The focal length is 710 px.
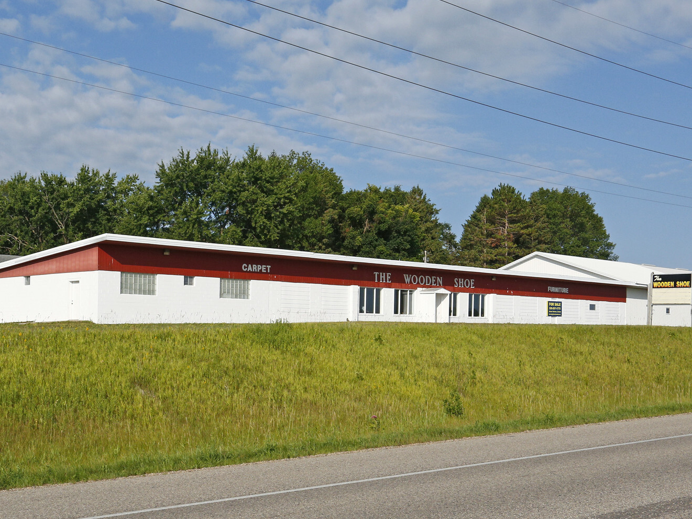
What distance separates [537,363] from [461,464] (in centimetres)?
1689

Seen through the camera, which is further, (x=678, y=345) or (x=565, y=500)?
(x=678, y=345)

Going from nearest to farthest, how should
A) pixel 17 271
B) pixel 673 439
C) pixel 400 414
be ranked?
pixel 673 439 → pixel 400 414 → pixel 17 271

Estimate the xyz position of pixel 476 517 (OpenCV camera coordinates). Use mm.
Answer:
(1364, 2714, 7633)

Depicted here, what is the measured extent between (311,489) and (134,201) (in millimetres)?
61807

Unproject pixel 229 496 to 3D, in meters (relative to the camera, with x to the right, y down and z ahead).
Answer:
(-1.47, 2.98, 8.85)

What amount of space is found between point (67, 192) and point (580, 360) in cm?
5271

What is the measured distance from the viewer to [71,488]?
368 inches

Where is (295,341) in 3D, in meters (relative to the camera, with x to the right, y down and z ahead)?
(-1.66, 2.65, 23.08)

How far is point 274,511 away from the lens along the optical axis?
791 cm

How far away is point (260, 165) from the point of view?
224 feet

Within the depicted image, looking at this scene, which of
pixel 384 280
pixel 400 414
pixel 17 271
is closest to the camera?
pixel 400 414

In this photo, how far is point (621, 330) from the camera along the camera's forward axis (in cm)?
3748

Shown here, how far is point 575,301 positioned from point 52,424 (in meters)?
47.0

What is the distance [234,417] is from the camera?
15777 millimetres

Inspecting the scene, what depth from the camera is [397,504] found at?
831cm

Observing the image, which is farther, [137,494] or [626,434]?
[626,434]

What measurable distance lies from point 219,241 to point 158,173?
10.8 meters

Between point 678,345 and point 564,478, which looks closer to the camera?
point 564,478

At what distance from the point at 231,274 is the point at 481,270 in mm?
19408

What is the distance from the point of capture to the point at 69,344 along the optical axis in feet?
60.1

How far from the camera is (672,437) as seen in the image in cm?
1446

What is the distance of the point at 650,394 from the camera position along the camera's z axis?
23.5m
